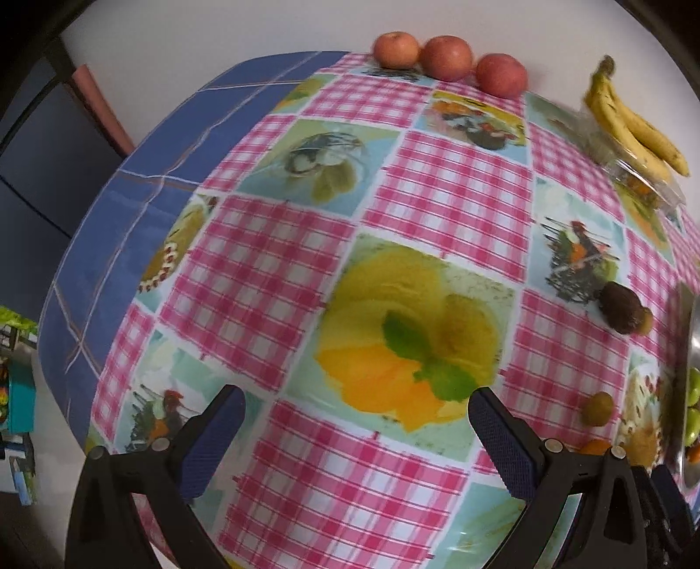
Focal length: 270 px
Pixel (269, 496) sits 128 mm from the camera.
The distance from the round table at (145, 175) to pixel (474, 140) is 401 mm.
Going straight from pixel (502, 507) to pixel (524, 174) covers 265 mm.
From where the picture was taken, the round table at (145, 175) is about 247 mm away.
